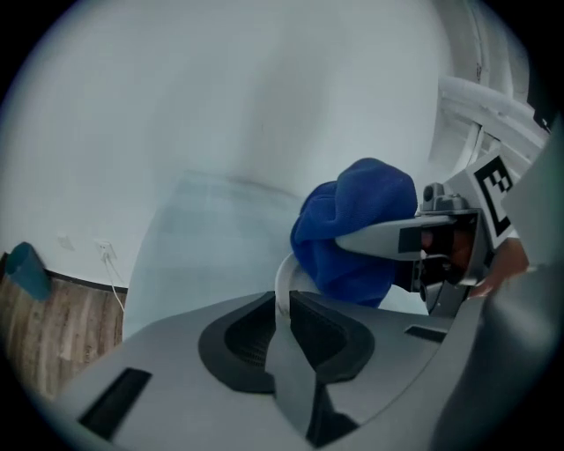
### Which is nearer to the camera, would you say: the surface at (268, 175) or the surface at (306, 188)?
surface at (268, 175)

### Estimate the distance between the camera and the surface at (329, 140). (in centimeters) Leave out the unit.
39.2

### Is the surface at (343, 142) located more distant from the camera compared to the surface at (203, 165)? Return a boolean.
True

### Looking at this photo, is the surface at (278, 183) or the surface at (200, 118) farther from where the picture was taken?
surface at (278, 183)

